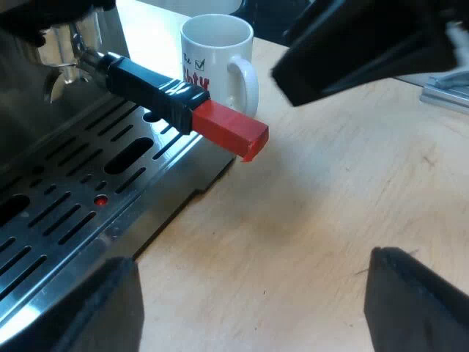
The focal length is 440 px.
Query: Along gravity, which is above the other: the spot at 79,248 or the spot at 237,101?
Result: the spot at 79,248
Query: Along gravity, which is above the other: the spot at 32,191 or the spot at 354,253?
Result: the spot at 32,191
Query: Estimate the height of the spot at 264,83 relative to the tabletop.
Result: 0 mm
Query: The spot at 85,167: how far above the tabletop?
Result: 57 mm
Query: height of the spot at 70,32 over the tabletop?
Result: 178 mm
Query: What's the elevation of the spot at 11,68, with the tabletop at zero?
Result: 133 mm
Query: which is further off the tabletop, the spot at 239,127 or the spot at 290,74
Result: the spot at 290,74
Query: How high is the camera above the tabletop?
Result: 320 mm
